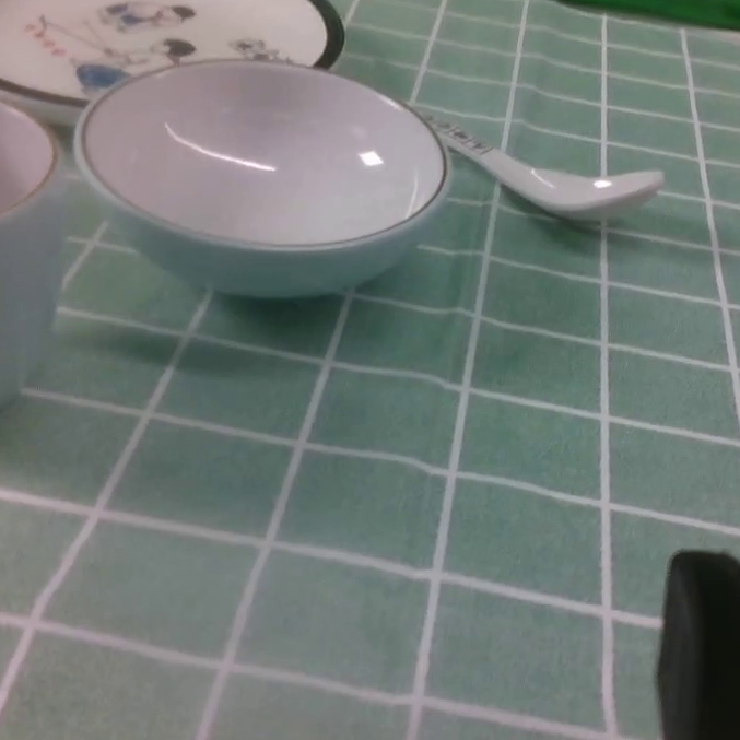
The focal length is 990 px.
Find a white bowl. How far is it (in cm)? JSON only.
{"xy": [267, 169], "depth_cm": 40.3}
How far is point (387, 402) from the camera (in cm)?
33.0
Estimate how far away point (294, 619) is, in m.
0.263
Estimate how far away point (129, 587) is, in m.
0.262
